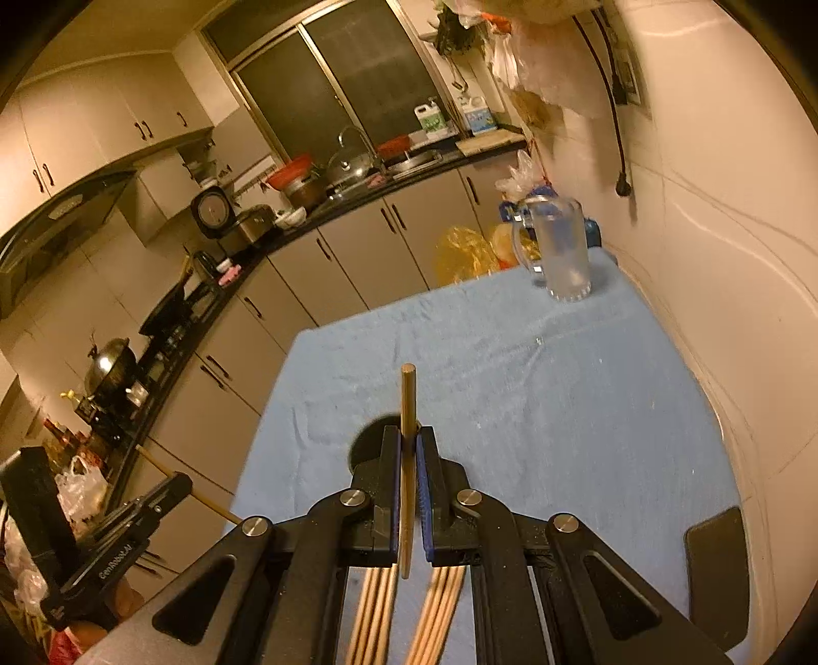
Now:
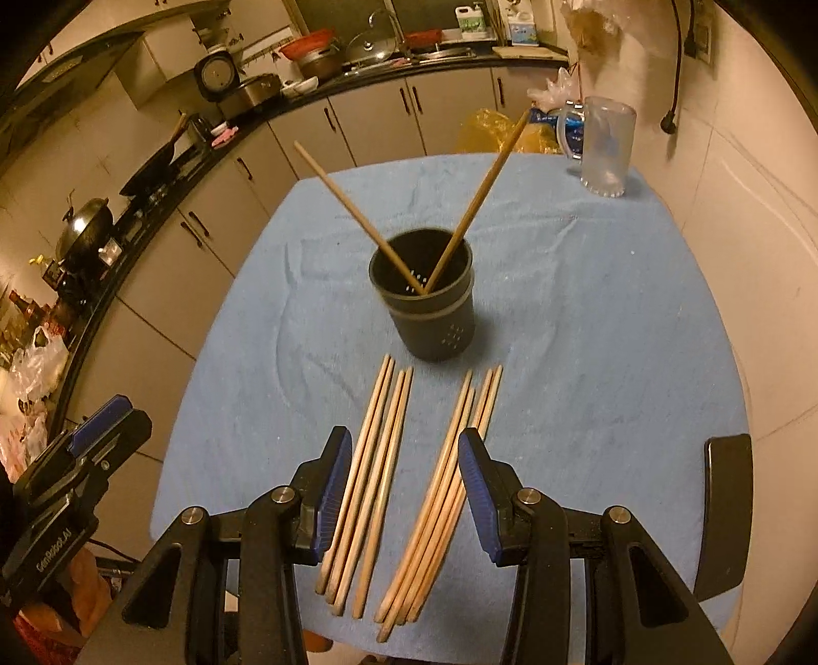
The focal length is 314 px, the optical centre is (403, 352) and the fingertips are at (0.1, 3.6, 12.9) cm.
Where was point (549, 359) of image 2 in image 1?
[519, 497]
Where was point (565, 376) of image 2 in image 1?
[535, 508]
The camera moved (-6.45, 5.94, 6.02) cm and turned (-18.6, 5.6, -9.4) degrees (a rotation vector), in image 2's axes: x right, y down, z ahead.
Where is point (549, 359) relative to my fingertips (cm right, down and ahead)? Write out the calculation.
Same point in image 1: (519, 497)
Lens distortion: large, but it has little effect on this depth
Without the rotation = (519, 497) rotated by (18.6, -5.6, 9.4) degrees = (462, 396)
Shift in x = 462 − 549 = -87 px
Pixels from centre = 462 − 403 = 59 px
Depth = (focal length × move right − pixels from centre × move ahead) ÷ shift = (314 × (-6.45) − 59 × 6.02) ÷ (-87) = (-2025.3 − 355.18) ÷ (-87) = -2380.48 ÷ (-87) = 27.4 cm
Right of the camera ≈ 13.7 cm
Down from the camera ≈ 0.7 cm
Offset = (right, down, depth) − fingertips = (13.7, 0.7, 27.4) − (0.1, 3.6, 12.9) = (13.6, -2.9, 14.5) cm
Between the fingers? no
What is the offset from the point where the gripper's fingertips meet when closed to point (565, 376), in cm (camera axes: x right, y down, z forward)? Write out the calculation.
Same point in image 1: (535, 508)
Lens distortion: large, but it has little effect on this depth
Without the rotation = (535, 508) rotated by (18.6, -5.6, 9.4) degrees = (473, 407)
Shift in x = 473 − 565 = -92 px
Pixels from centre = 473 − 403 = 70 px
Depth = (focal length × move right − pixels from centre × move ahead) ÷ shift = (314 × (-6.45) − 70 × 6.02) ÷ (-92) = (-2025.3 − 421.4) ÷ (-92) = -2446.7 ÷ (-92) = 26.6 cm
Right of the camera ≈ 15.2 cm
Down from the camera ≈ 2.3 cm
Offset = (right, down, depth) − fingertips = (15.2, 2.3, 26.6) − (0.1, 3.6, 12.9) = (15.1, -1.3, 13.7) cm
Between the fingers? no
